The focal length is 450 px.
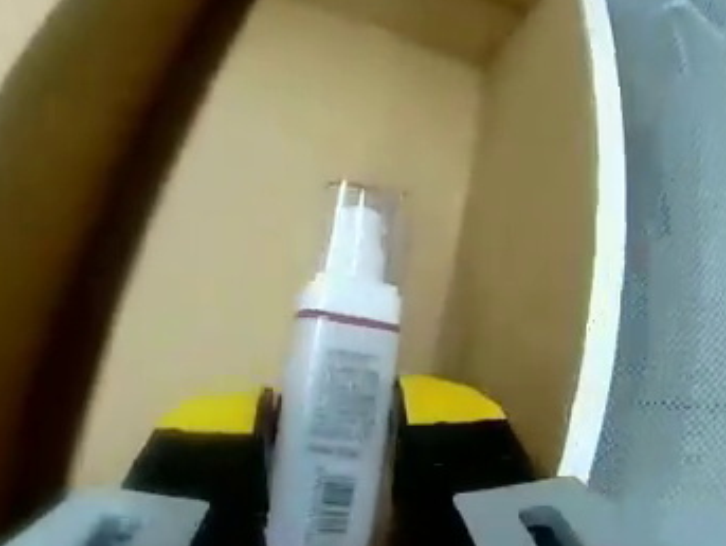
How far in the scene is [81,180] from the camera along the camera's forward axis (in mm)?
127

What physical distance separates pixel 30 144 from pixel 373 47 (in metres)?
0.16

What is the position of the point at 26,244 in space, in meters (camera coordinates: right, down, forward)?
(-0.098, -0.003, 0.105)

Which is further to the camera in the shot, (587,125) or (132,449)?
(132,449)

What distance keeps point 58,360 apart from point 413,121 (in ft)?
0.61

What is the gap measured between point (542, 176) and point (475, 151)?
0.07 m

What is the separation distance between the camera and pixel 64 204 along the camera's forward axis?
0.396ft

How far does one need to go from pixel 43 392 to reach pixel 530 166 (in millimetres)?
199

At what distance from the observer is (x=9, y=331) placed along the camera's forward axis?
10.6 cm

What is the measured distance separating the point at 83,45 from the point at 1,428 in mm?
128

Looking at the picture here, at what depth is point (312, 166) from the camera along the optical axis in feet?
0.60

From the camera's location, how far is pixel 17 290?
106 mm

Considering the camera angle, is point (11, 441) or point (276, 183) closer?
point (11, 441)

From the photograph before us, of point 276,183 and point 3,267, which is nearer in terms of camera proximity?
point 3,267

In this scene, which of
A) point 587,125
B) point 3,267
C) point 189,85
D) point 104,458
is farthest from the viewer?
point 189,85

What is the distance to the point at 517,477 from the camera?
72 mm

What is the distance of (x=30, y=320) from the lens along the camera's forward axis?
117mm

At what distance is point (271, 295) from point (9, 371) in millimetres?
102

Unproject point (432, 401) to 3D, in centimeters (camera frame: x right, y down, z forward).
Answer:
(1.6, 3.0, 9.9)

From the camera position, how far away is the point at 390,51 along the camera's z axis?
202 millimetres

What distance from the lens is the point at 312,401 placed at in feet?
0.34

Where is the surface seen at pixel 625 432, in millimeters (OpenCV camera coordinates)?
(155, 103, 223)

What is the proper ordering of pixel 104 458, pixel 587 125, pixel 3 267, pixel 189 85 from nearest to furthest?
pixel 3 267, pixel 587 125, pixel 104 458, pixel 189 85
